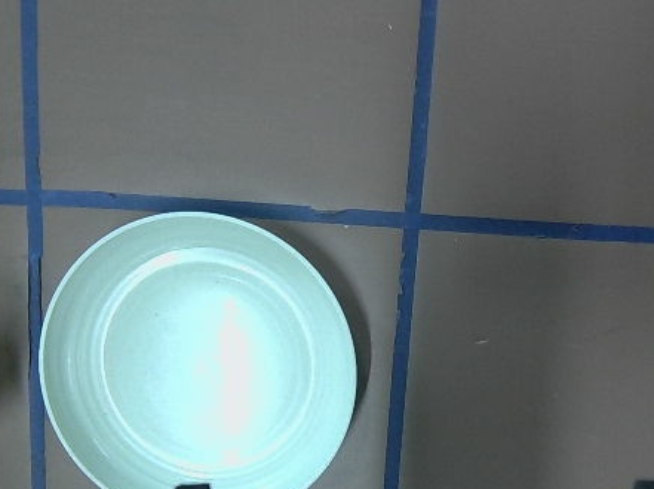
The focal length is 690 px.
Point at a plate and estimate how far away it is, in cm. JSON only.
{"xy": [199, 353], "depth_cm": 44.2}
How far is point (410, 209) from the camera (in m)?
0.426
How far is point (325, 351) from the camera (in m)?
0.430
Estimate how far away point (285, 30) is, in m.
0.410
